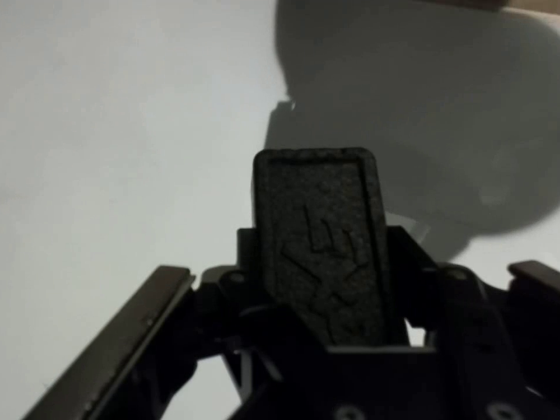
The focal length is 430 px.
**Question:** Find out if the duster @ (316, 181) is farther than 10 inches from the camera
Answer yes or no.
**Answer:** No

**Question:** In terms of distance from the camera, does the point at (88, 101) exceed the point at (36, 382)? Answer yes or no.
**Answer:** Yes

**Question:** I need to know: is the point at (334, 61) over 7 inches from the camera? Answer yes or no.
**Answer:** Yes

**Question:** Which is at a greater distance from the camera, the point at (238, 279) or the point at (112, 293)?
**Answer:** The point at (112, 293)

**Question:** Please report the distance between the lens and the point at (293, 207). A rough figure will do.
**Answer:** 7 inches

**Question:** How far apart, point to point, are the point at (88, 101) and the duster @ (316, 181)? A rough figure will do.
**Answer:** 10 inches

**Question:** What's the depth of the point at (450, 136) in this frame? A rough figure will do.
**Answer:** 14 inches

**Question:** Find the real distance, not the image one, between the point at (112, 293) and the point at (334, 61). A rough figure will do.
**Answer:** 10 inches

